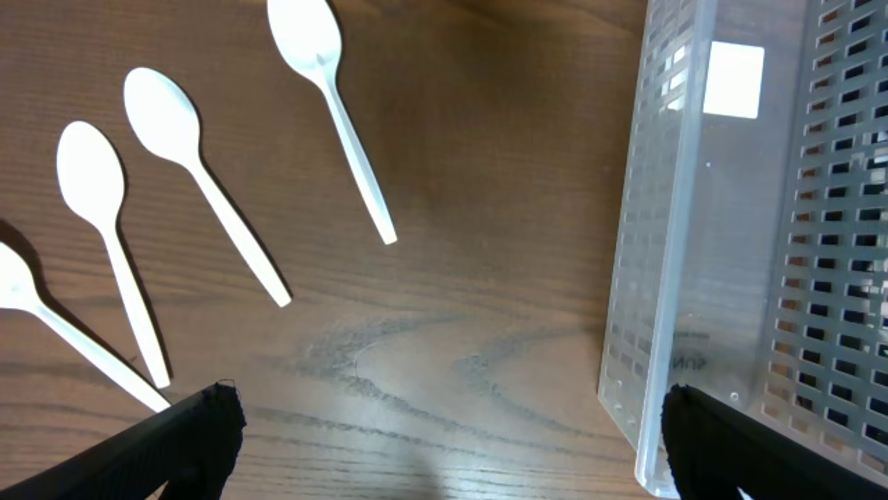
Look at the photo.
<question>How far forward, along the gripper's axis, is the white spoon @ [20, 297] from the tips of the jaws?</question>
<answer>156 millimeters</answer>
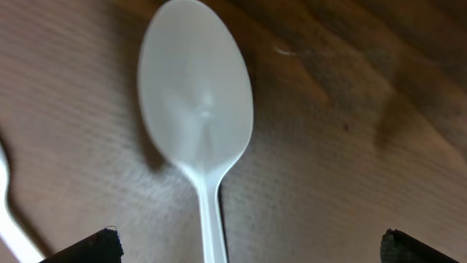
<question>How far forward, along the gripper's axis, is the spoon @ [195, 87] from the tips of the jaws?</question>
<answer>29 millimeters</answer>
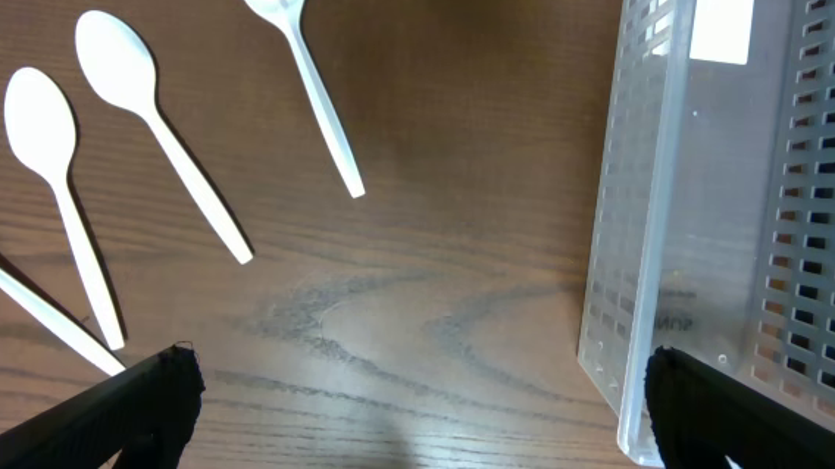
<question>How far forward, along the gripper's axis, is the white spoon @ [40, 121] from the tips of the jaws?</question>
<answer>192 millimeters</answer>
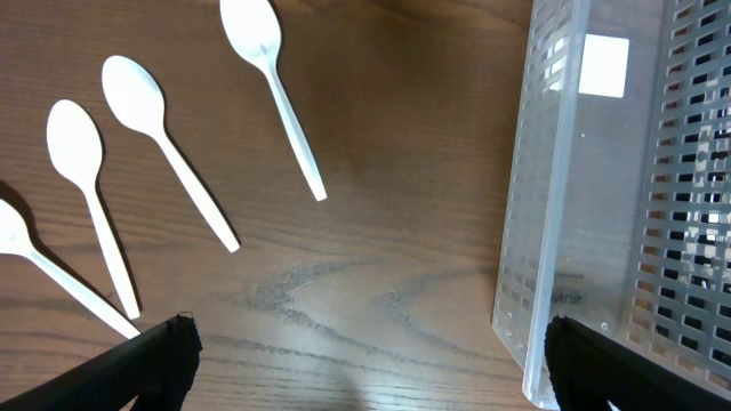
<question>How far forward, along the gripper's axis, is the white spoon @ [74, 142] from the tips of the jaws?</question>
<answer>192 millimeters</answer>
